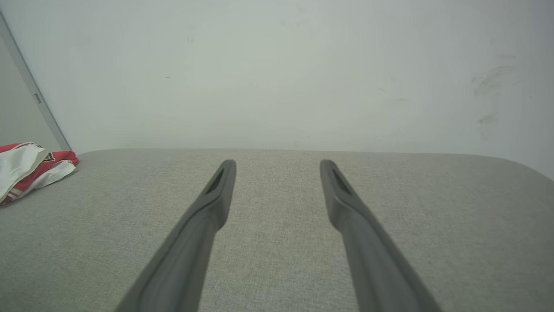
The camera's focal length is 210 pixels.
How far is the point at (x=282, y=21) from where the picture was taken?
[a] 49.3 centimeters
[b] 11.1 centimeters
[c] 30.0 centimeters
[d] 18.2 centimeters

[a]

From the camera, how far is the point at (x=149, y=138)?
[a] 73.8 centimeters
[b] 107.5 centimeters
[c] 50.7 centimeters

[a]

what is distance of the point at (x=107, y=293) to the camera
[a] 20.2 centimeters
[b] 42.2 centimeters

[a]

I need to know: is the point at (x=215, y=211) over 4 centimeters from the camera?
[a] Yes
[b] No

[a]

